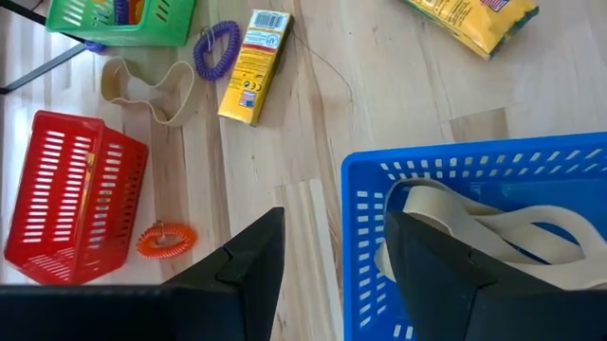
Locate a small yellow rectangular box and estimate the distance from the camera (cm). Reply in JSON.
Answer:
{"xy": [253, 66], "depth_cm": 25.0}

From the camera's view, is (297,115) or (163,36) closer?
(297,115)

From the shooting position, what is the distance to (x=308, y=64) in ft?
0.807

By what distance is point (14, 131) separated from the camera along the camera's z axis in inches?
16.84

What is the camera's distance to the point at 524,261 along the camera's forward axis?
0.162m

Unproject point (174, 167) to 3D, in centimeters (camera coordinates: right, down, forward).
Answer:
(-12.7, -0.5, 29.5)

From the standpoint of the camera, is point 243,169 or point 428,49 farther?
point 243,169

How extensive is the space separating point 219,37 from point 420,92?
19.2 centimetres

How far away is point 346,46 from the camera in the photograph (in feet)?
0.767

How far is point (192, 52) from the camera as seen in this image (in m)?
0.301

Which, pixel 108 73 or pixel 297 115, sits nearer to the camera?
pixel 297 115

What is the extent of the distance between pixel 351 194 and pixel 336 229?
0.212 feet

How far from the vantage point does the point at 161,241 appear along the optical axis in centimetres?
28.5

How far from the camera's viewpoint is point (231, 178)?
0.870 ft

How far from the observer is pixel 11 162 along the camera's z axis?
0.423 metres

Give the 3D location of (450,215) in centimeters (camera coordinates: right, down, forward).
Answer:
(7.4, 2.2, 15.6)

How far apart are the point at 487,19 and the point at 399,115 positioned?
7.3 cm

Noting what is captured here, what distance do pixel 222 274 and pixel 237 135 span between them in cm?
21.7

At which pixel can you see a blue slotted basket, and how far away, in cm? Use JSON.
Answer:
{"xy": [455, 180], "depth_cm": 18.3}
